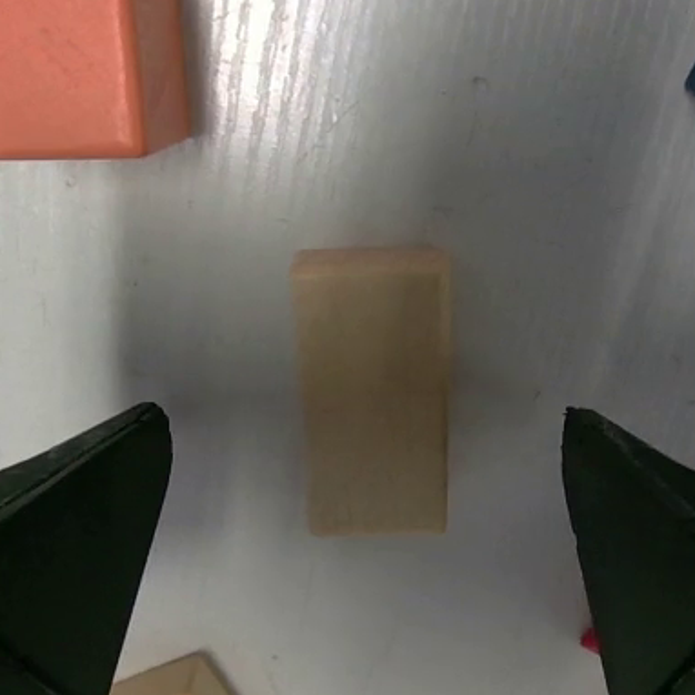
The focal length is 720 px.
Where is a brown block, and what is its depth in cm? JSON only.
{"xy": [372, 304], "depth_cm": 13.2}
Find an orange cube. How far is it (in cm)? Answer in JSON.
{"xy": [57, 44], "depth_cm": 10.1}
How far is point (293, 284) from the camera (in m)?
0.130
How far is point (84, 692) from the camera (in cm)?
11.0
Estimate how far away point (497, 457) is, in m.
0.161
